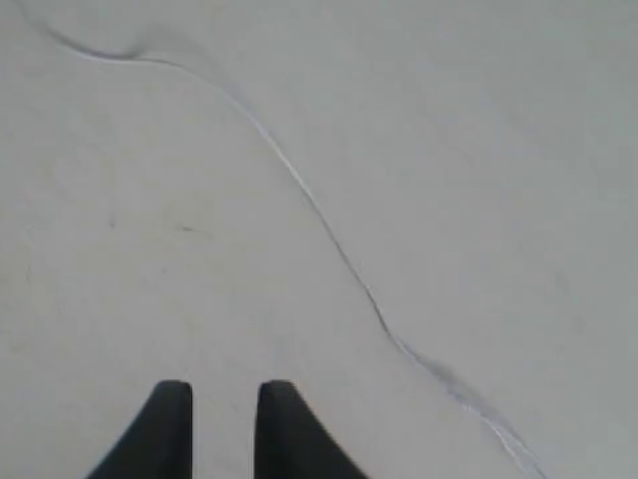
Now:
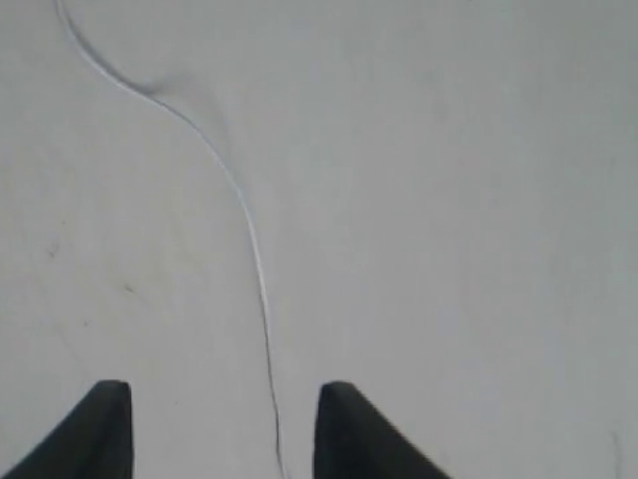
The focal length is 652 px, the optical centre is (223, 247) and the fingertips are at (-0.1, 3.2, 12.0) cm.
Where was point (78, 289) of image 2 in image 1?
[144, 245]
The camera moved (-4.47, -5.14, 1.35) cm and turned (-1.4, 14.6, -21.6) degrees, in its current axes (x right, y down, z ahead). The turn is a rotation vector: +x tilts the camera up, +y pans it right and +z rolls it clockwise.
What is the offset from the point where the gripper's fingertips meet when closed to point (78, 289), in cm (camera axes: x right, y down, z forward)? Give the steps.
Same point in image 1: (144, 245)
Lens distortion: small
Corrected for the turn = (144, 245) rotated by (1.4, -14.6, 21.6) degrees = (-20, 165)
Shift in y = 165 - 289 = -124 px
Pixels from centre = 165 - 247 = -82 px
Depth = (focal length · move down - pixels from centre · move ahead) / shift = (652 · (-5.14) - (-82) · 1.35) / (-124) = (-3351.28 - (-110.7)) / (-124) = -3240.58 / (-124) = 26.1 cm
Right of the camera = (x - centre x) · depth / focal length = (78 - 223) · 26.1 / 652 = -5.8 cm
Down from the camera = (y - centre y) · depth / focal length = (289 - 247) · 26.1 / 652 = 1.7 cm
From the fingertips = (right, down, depth) - fingertips = (-5.8, 1.7, 26.1) - (-0.1, 3.2, 12.0) = (-5.7, -1.5, 14.1) cm
If I closed now, would that point be between the fingertips? no
